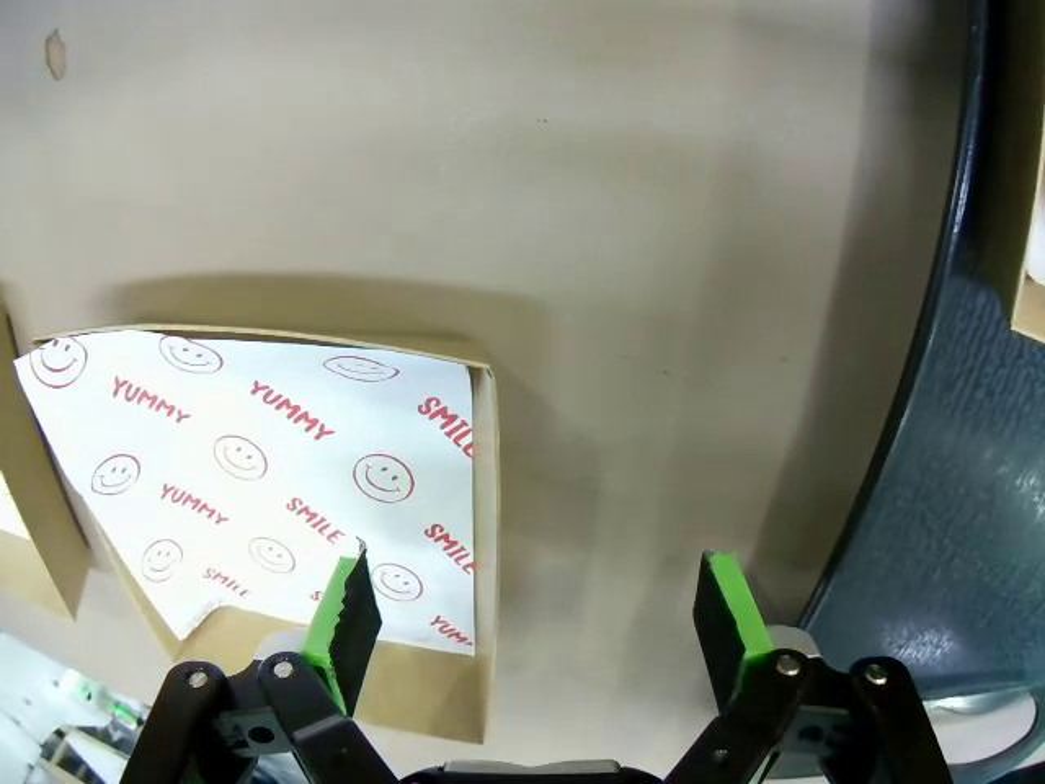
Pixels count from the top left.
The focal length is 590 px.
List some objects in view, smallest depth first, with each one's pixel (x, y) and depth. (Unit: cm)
1. white printed paper sheet: [221, 472]; 17.0 cm
2. cardboard box: [46, 564]; 17.6 cm
3. cardboard box: [423, 691]; 19.5 cm

